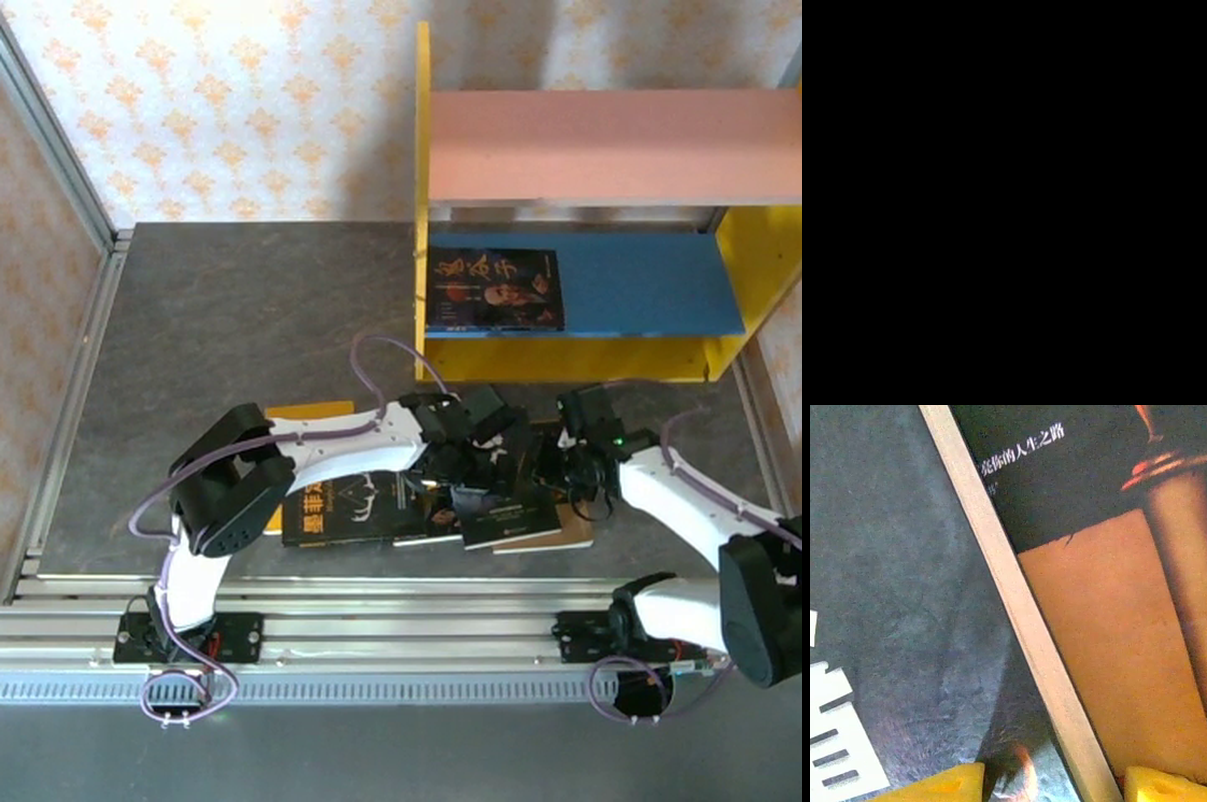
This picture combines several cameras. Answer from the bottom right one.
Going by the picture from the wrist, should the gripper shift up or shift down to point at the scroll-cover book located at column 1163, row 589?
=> Seen from the hand camera, aiming at the scroll-cover book located at column 1163, row 589 calls for a shift up.
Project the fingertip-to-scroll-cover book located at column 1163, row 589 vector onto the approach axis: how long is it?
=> The remaining forward travel before the fingers are even with the scroll-cover book located at column 1163, row 589 is 0.8 centimeters.
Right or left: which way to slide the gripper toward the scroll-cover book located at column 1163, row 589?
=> The scroll-cover book located at column 1163, row 589 lies to the gripper's right.
